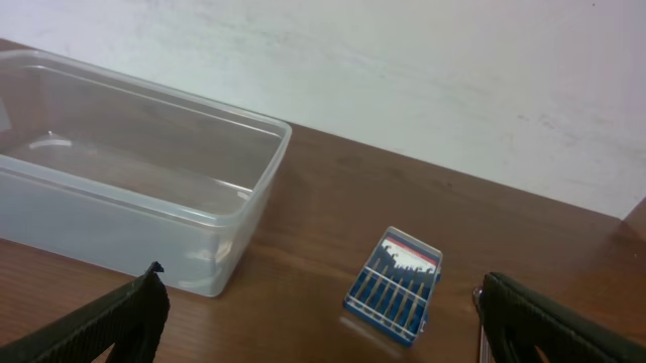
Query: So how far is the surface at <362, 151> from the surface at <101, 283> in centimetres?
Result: 44.0 centimeters.
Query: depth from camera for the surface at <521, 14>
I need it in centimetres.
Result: 46.9 centimeters.
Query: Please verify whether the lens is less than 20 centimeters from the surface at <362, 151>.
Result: No.
